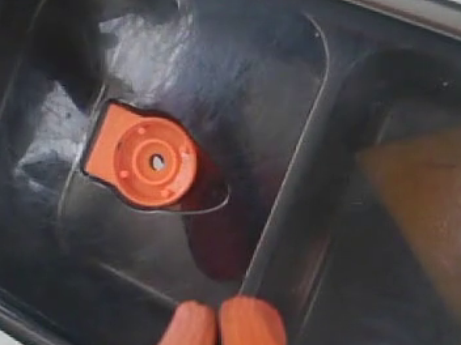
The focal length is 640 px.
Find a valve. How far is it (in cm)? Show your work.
Pixel: (144, 157)
Edges: (125, 199), (162, 117)
Size in the image = sqrt((162 - 125)^2 + (199 - 117)^2) = 90 px
Actual size ≈ 3.2 cm
Depth = focal length * actual size / size in the image = 640 * 3.2 / 90 = 22.8 cm
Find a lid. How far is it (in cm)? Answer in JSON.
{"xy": [239, 127], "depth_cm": 28.0}
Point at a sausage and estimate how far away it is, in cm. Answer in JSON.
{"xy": [223, 246], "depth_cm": 27.6}
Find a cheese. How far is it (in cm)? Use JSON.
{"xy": [448, 199], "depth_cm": 24.3}
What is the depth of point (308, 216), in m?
0.244
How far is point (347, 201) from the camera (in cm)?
25.8
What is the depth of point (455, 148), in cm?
24.1
